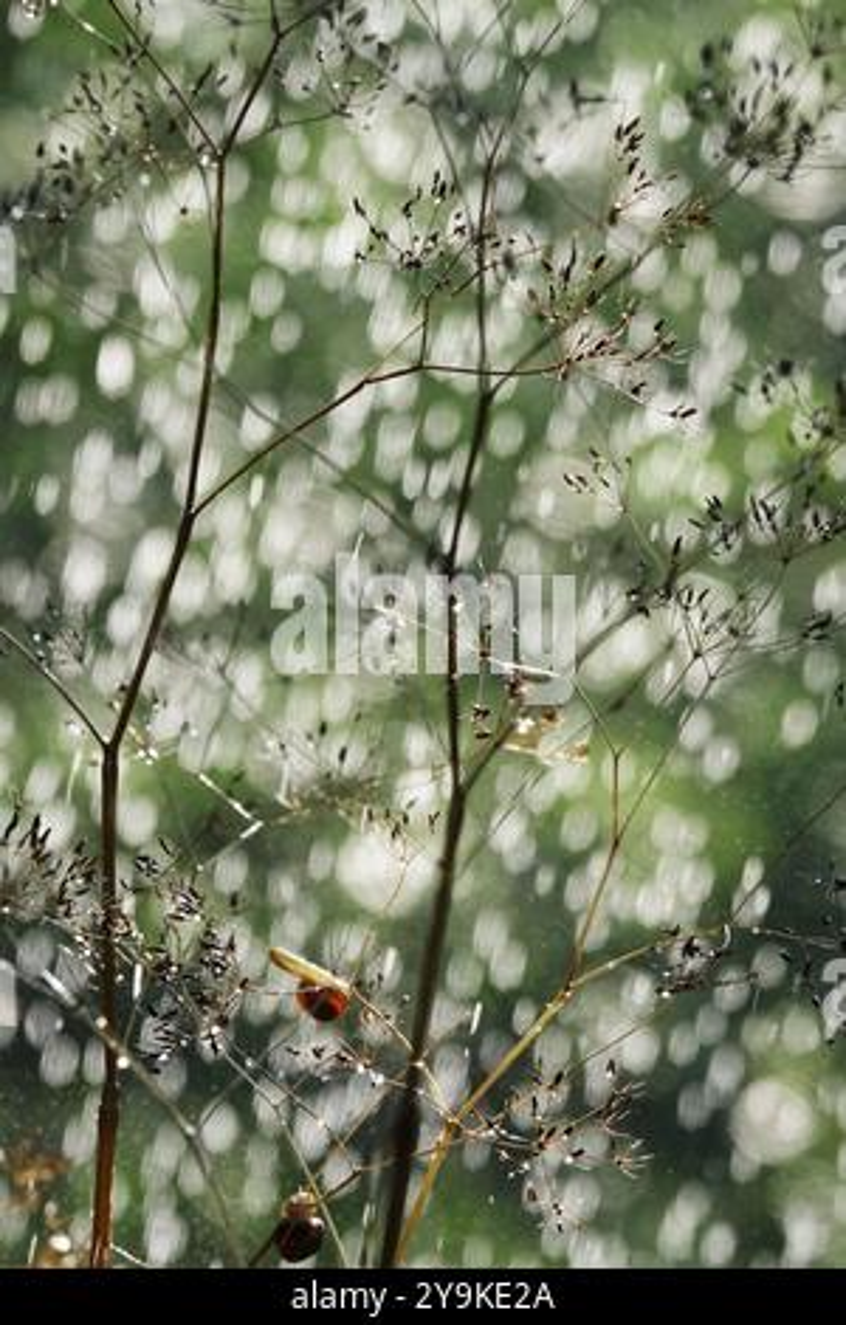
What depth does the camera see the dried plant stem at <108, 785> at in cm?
It's roughly 66.1cm from the lens.
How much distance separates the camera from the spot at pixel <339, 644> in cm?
The depth is 98.8cm.
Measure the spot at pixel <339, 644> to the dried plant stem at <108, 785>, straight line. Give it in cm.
Straight line: 33.1cm.
